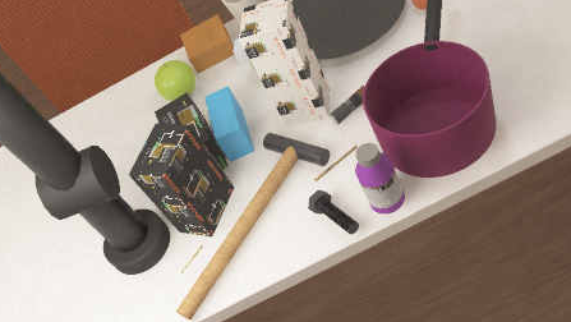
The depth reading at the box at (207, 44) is 129 centimetres.
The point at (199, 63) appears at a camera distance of 130 centimetres.
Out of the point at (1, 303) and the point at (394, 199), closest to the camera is the point at (394, 199).
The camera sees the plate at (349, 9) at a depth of 126 centimetres.
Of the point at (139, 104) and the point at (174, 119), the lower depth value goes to the point at (174, 119).
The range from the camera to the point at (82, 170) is 94 centimetres.
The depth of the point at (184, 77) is 124 centimetres.
